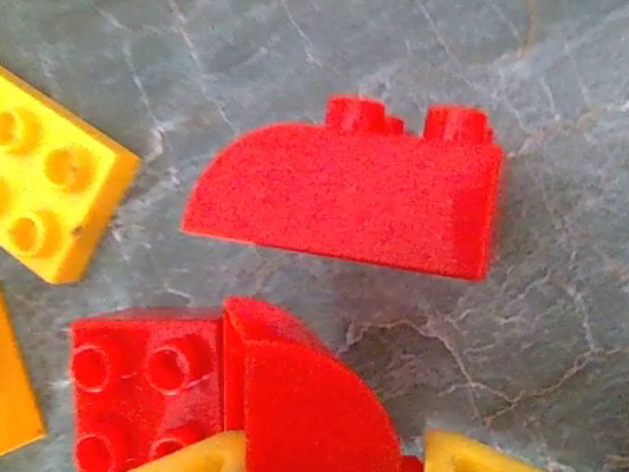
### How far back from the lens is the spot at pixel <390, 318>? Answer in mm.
Approx. 126 millimetres

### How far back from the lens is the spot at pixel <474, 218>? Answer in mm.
Approx. 90 millimetres

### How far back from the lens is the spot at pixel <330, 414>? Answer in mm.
Approx. 74 millimetres

